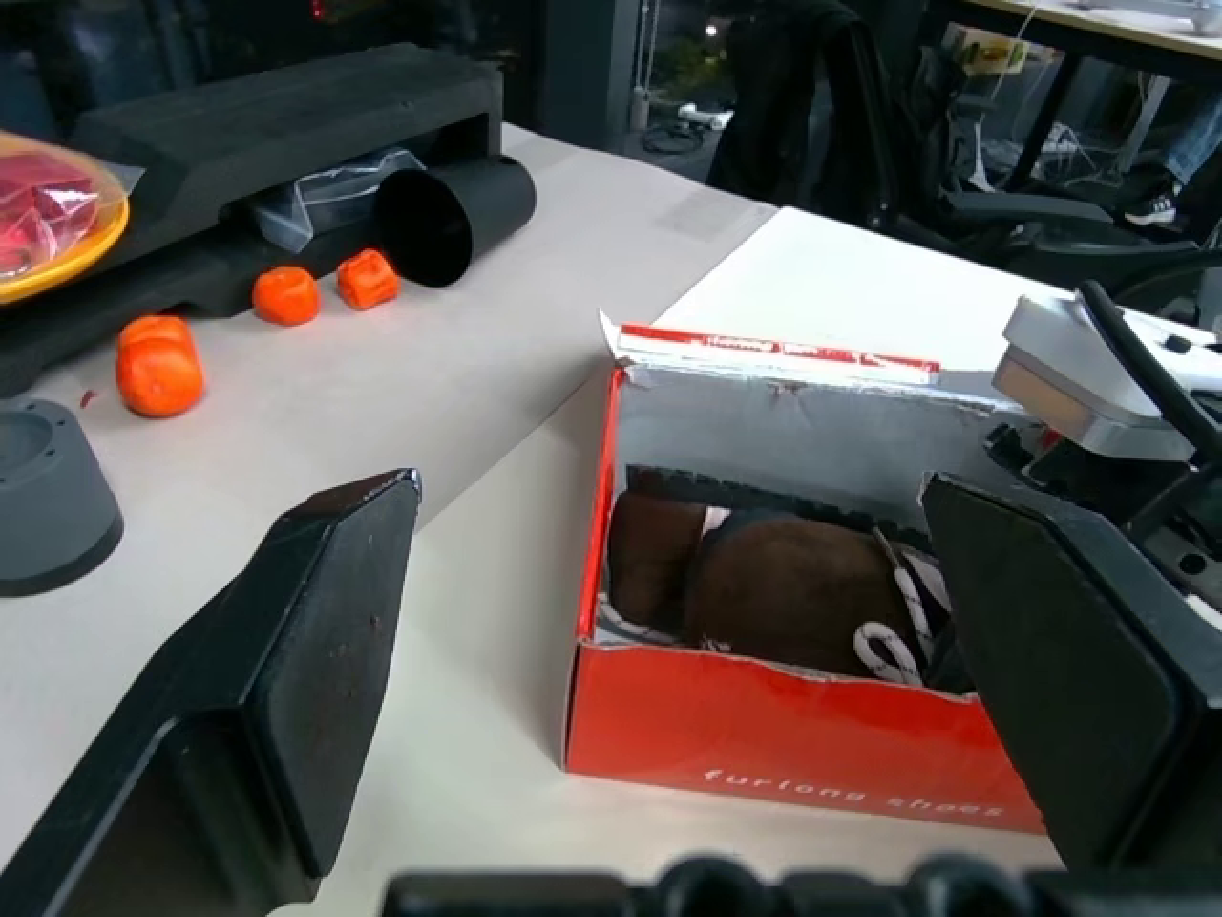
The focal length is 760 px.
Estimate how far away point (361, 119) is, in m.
0.494
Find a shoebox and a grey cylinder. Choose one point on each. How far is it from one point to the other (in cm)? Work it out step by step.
Shoebox: at (842, 430), depth ≈ 34.1 cm
Grey cylinder: at (62, 520), depth ≈ 30.2 cm
Gap across the image ≈ 33.0 cm
Depth gap = 34.1 - 30.2 = 3.9 cm
Distance = √(gap across the image² + depth gap²) = √(33.0² + 3.9²) = 33.2 cm
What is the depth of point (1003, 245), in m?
1.047
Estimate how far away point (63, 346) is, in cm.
40.6
